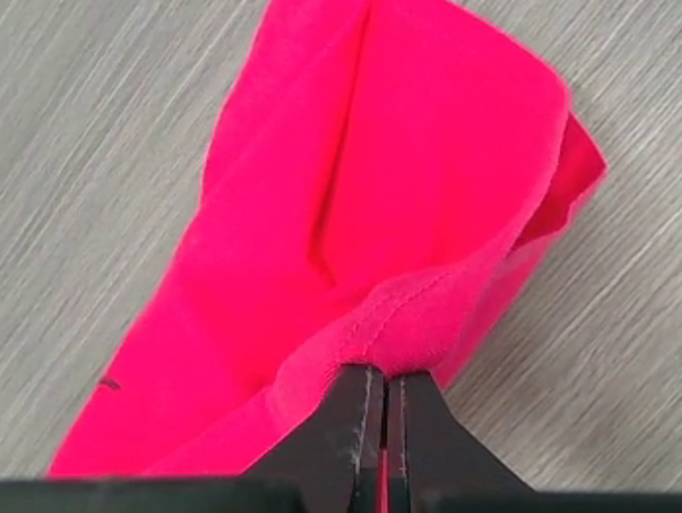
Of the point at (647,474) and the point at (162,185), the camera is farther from the point at (162,185).
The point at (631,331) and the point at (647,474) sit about 6 centimetres from each other.
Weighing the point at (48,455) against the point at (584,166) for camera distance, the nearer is the point at (584,166).
